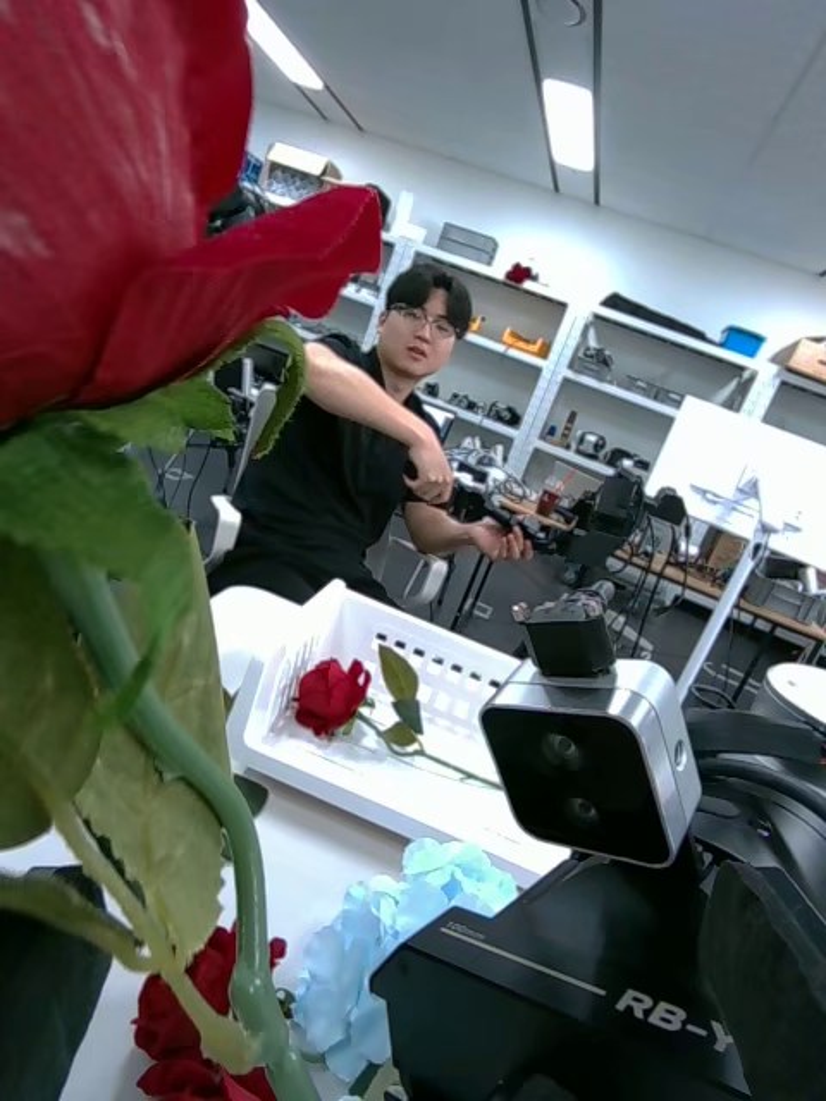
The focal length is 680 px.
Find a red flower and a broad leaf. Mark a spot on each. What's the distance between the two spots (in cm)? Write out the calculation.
Red flower: at (326, 697), depth ~ 70.1 cm
Broad leaf: at (400, 678), depth ~ 71.0 cm
Offset in the image plane ~ 7.9 cm
Depth offset = 71.0 - 70.1 = 0.9 cm
Straight-line distance = sqrt(offset in the image plane**2 + depth offset**2) = sqrt(7.9**2 + 0.9**2) = 8.0 cm
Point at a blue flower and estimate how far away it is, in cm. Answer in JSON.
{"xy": [334, 1003], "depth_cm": 42.1}
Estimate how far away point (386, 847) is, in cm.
60.6
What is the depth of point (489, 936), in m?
0.178
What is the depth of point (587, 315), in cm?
529.9
